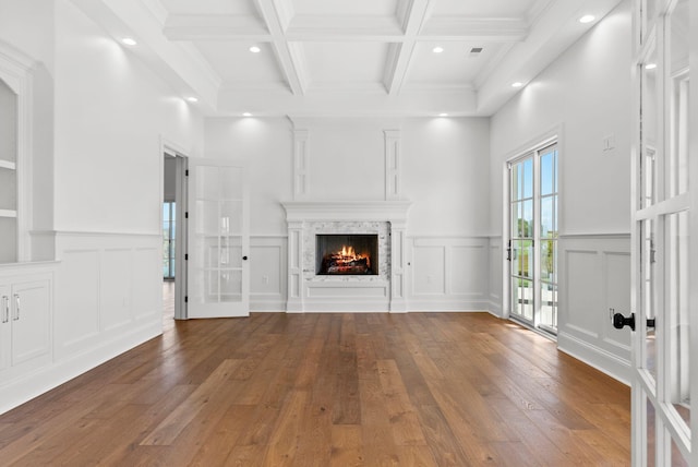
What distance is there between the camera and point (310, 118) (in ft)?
20.4

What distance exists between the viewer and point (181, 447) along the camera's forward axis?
6.85 feet

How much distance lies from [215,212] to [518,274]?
4.06 metres

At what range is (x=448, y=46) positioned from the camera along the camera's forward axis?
4.68 metres

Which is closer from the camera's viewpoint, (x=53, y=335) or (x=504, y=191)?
(x=53, y=335)

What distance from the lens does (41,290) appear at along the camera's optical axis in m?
2.91

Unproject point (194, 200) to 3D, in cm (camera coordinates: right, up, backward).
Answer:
(-204, 44, -565)

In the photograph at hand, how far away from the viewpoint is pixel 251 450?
2.06 meters

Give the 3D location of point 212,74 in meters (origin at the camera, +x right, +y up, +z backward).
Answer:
(-1.75, 2.03, -5.47)

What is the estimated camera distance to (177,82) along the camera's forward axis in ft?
15.7

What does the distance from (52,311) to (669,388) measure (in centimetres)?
349

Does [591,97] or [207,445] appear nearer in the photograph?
[207,445]

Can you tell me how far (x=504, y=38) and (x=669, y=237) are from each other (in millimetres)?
3836

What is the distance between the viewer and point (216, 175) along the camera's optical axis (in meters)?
5.81

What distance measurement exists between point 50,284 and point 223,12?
2.79 m

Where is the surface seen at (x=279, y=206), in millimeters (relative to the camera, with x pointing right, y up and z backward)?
(-1010, 390, -6227)

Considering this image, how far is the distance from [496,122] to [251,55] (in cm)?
338

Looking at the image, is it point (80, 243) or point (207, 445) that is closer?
point (207, 445)

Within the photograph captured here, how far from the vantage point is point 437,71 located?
5.42m

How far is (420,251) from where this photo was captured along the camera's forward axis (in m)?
6.25

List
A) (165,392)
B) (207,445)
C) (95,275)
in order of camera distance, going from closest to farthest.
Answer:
(207,445), (165,392), (95,275)

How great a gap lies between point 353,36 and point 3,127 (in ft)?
9.71

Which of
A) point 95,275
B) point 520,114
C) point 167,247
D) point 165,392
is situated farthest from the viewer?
point 167,247
